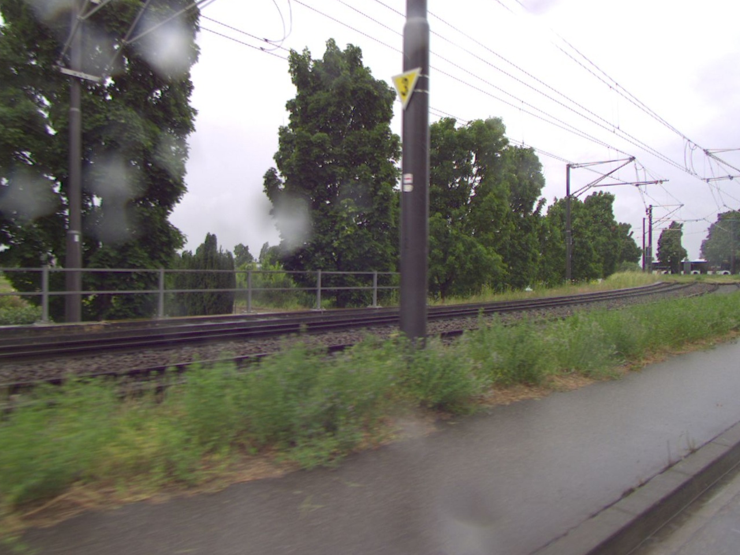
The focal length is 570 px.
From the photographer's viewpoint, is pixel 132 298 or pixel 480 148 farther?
pixel 480 148

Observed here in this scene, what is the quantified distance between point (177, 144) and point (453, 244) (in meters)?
14.9

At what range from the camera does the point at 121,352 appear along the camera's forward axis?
27.3 ft

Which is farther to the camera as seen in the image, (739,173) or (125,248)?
(739,173)

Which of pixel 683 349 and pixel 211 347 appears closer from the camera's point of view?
pixel 211 347

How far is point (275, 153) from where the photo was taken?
73.5 feet

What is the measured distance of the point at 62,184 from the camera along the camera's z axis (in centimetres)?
1313

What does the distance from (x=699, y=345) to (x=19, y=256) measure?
46.1 ft

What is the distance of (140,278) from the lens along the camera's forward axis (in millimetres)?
13674

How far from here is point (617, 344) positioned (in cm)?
801

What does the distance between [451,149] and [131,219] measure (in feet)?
58.3

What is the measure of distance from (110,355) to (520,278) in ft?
103

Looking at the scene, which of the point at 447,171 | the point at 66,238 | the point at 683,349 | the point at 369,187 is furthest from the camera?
the point at 447,171

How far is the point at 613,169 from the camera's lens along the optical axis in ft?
112

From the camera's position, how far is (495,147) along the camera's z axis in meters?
27.8

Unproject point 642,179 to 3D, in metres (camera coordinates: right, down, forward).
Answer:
(14.49, -5.07, 32.53)

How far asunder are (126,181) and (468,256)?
1788 cm

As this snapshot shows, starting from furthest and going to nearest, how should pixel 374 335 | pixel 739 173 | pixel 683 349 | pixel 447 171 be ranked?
pixel 739 173 → pixel 447 171 → pixel 683 349 → pixel 374 335

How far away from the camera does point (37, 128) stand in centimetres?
1294

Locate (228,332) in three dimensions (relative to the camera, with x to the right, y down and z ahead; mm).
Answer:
(-2898, 1089, 11506)

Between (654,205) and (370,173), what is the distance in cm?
4823

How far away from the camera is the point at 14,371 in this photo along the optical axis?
6678 mm

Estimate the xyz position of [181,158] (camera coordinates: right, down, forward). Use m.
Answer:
(-4.69, -2.86, 13.85)
